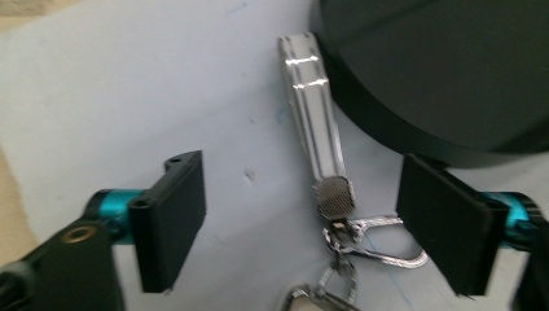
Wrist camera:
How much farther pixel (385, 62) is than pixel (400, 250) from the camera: 21 millimeters.
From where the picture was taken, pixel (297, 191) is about 133 millimeters away.
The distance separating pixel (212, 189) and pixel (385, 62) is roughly 110 millimeters.
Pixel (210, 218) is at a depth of 129 millimeters.
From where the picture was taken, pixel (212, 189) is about 132 millimeters away.
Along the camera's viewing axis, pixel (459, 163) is 129 millimeters out.
